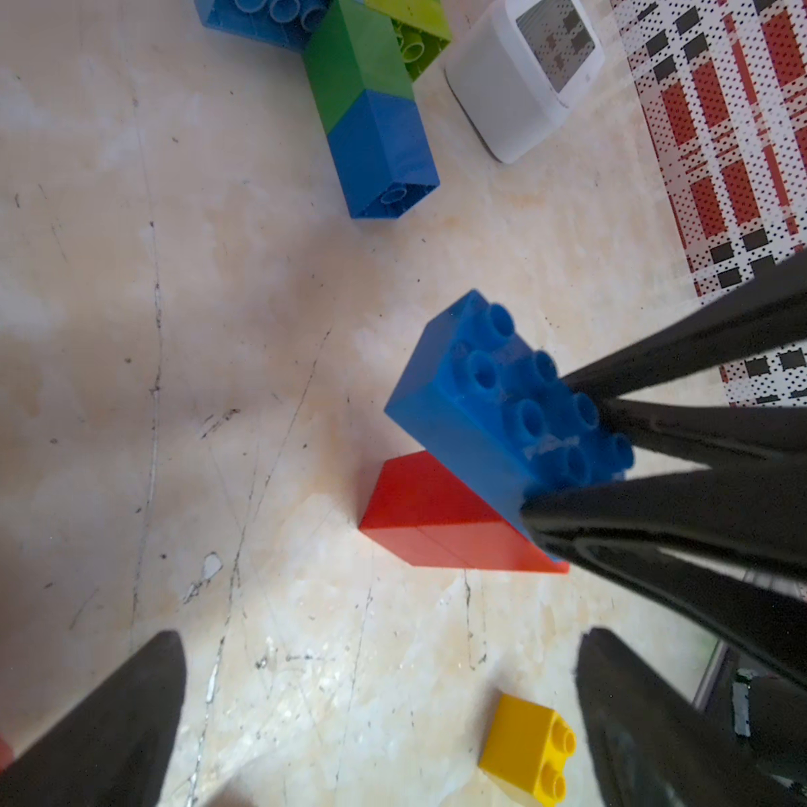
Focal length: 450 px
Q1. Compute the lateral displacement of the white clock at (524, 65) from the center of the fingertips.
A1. Right: 8.3 centimeters

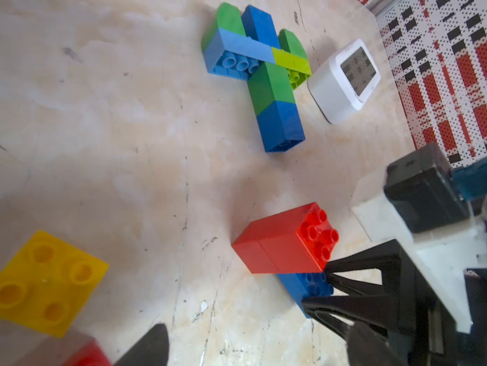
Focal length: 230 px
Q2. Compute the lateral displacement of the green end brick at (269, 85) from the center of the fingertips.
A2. Right: 1.2 centimeters

